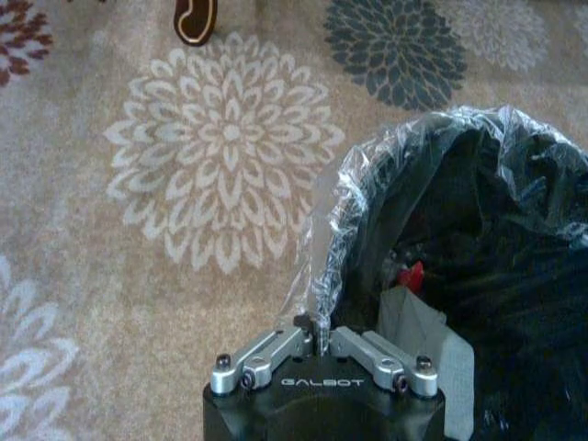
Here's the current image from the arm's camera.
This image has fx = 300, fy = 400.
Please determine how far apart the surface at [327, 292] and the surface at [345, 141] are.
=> 48.4 centimetres
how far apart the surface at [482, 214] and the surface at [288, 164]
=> 38.8 centimetres
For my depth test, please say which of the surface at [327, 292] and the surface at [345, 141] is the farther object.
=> The surface at [345, 141]
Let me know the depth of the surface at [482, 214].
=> 22.0 centimetres
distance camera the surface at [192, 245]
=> 48.4 centimetres
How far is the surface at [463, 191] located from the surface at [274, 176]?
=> 37.9 centimetres
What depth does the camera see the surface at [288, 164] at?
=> 56.6 centimetres
